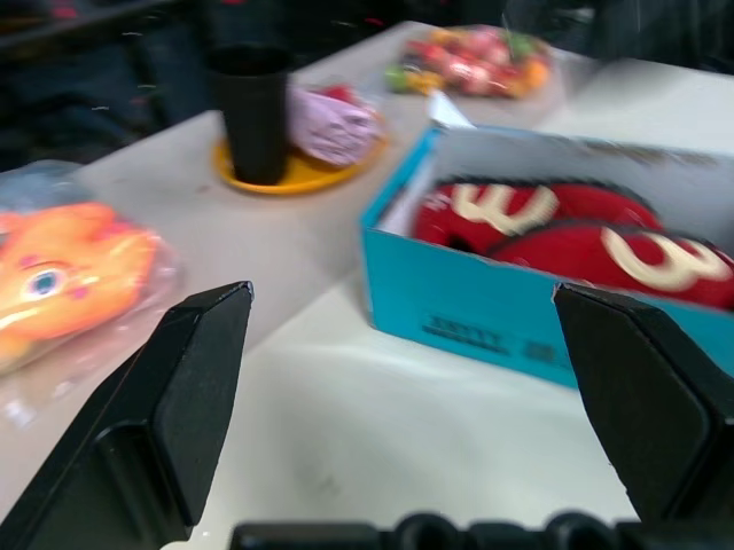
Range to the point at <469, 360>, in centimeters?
It's 28.8 centimeters away.
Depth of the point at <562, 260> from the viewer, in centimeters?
I'd say 24.2 centimeters.
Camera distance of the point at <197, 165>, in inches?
About 19.3 inches.
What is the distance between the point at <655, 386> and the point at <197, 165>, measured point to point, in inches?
Straight line: 19.6 inches.
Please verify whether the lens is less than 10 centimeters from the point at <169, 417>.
Yep.
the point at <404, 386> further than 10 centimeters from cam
Yep.
